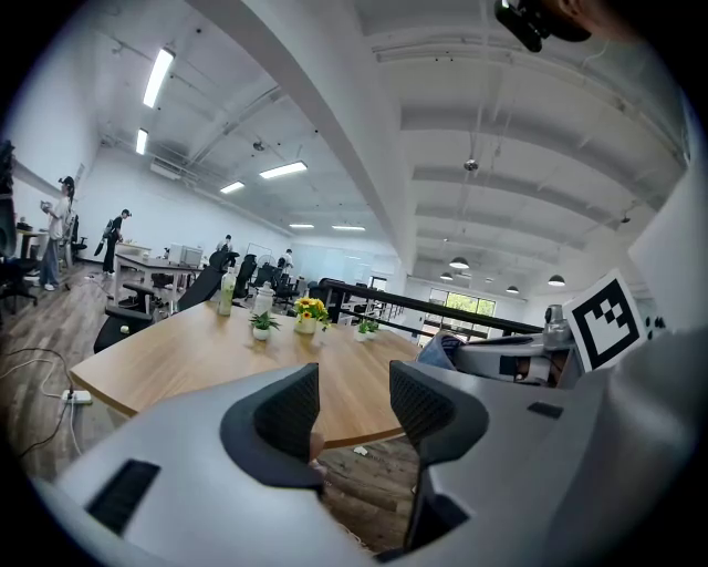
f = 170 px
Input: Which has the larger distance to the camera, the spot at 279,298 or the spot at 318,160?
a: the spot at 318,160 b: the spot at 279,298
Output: b
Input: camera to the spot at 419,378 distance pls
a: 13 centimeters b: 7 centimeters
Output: b
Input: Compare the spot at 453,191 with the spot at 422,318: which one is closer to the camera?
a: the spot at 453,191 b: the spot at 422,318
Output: a
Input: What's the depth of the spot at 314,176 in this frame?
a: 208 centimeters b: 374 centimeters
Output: b
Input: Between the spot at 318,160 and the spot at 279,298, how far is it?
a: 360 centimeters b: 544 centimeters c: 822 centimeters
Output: a
